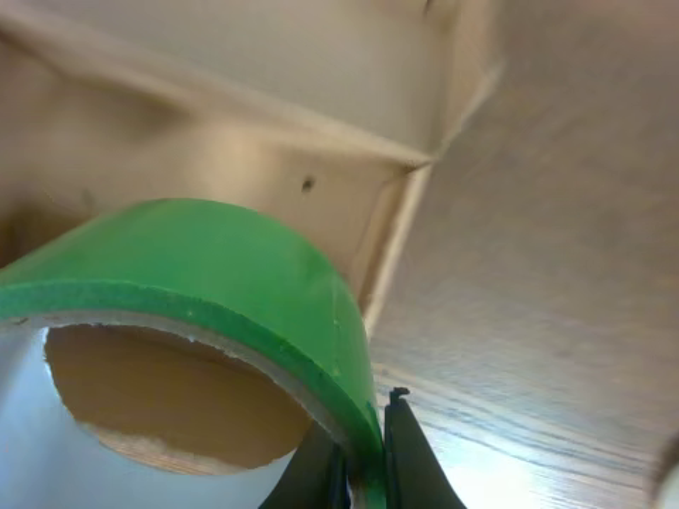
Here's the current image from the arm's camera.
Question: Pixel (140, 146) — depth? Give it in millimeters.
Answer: Around 250 mm.

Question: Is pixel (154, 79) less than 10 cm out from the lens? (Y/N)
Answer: N.

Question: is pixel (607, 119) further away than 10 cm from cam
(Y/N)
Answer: Y.

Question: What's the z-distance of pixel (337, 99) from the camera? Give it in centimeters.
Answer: Around 16.1 cm.

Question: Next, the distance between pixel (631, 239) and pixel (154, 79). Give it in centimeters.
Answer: Around 26.7 cm.

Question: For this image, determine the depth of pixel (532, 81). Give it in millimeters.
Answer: Around 252 mm.

